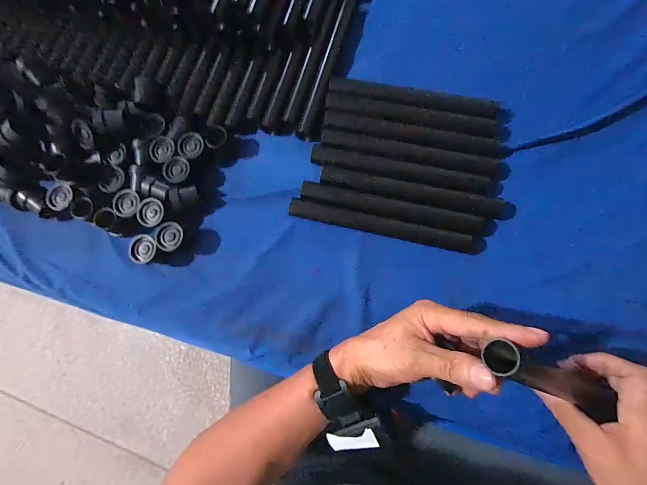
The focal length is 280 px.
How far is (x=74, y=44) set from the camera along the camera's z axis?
0.440 m

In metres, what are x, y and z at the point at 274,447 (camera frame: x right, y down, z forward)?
(-0.047, 0.198, 0.267)

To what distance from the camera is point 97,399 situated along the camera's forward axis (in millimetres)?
1057

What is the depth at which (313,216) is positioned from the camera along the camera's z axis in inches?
14.19

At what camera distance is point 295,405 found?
27.3 centimetres

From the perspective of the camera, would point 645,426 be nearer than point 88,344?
Yes

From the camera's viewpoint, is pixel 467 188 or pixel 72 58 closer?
pixel 467 188

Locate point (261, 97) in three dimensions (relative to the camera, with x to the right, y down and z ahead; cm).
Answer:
(-8.7, -20.2, 38.6)

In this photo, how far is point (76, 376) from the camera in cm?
108.2

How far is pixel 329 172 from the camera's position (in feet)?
1.167

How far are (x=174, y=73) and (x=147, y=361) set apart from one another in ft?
3.545

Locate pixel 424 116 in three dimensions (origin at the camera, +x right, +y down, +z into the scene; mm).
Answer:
(129, -162, 354)

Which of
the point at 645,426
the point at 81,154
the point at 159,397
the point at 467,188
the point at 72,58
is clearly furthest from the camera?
the point at 159,397

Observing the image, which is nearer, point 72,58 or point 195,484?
point 195,484

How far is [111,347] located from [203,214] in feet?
3.629

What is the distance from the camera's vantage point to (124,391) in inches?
41.48

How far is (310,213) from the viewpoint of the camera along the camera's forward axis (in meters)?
0.360

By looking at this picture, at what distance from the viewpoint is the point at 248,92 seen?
1.272 ft

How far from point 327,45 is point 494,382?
44.7 centimetres

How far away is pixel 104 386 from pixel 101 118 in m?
1.162

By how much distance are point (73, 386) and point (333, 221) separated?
1356mm

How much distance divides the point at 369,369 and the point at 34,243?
473 mm

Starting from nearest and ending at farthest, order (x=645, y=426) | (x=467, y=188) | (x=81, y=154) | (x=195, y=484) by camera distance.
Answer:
(x=645, y=426) → (x=195, y=484) → (x=467, y=188) → (x=81, y=154)
